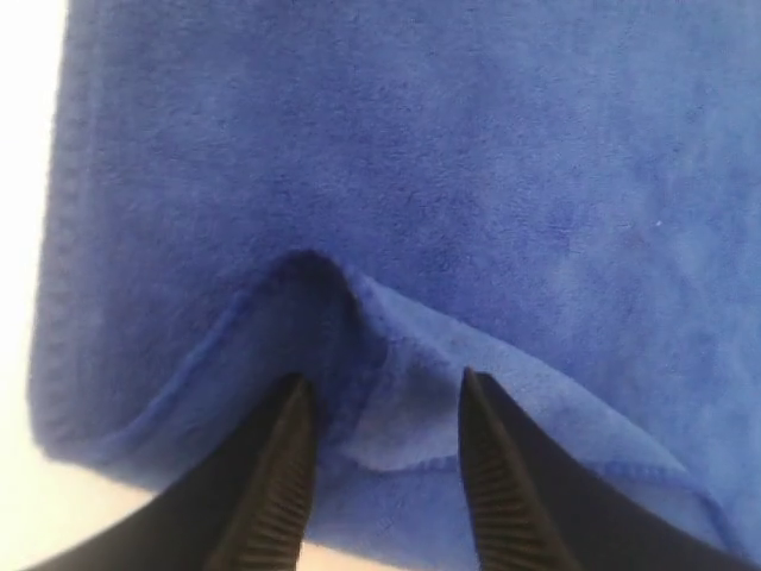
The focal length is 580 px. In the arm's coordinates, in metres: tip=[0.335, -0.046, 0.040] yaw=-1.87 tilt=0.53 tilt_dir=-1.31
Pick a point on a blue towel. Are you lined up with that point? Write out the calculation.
Blue towel: at (376, 196)
Spot straight below the gripper: (362, 398)
Gap right in the picture ≈ 0.008 m
Gap up in the picture ≈ 0.044 m
Picture right, in the arm's axes = (cos(yaw), sin(yaw)) = (cos(-1.87), sin(-1.87)) = (-0.295, -0.956)
Picture up, in the arm's axes = (-sin(yaw), cos(yaw)) = (0.956, -0.295)
Move = gap right × picture right + gap up × picture up = 0.008 × (-0.295, -0.956) + 0.044 × (0.956, -0.295) = (0.040, -0.021) m
New position = tip + move = (0.335, -0.046) + (0.040, -0.021) = (0.375, -0.067) m
Length of the move = √(0.040² + (-0.021)²) = 0.045 m
Lined up (within 0.02 m)? 0.045 ≥ 0.02, so no
